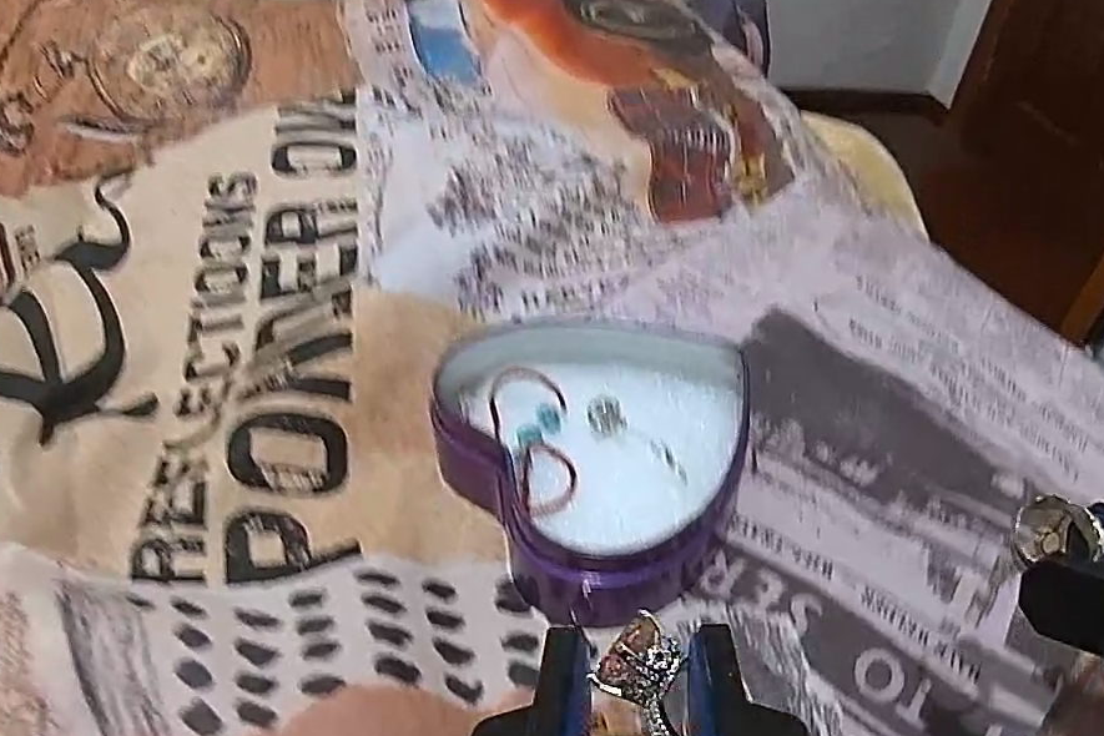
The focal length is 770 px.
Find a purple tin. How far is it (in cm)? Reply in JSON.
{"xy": [575, 586], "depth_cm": 20.2}
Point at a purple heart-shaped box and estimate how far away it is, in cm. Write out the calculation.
Pixel: (638, 423)
Edge pixels: (442, 474), (742, 474)
Span in the image = 742 − 442 = 300 px
Real span ≈ 9.2 cm
Distance = focal length × real span / span in the image = 770 × 9.2 / 300 = 23.6 cm
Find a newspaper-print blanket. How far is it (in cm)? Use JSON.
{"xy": [131, 575], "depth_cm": 17.6}
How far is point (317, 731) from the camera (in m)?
0.155
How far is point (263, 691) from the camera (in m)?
0.163
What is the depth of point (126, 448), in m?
0.204
